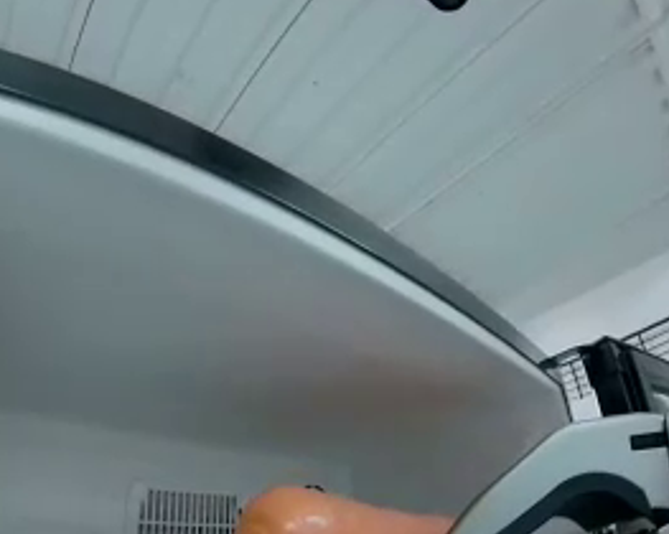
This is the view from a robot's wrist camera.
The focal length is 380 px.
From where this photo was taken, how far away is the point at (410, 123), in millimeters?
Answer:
2127mm
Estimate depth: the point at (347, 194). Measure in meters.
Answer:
2.436m
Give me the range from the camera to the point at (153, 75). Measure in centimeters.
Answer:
160.0cm
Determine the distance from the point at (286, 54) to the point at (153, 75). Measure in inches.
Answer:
23.1in
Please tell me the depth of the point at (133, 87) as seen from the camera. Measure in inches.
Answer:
63.3in
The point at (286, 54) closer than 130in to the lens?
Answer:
yes
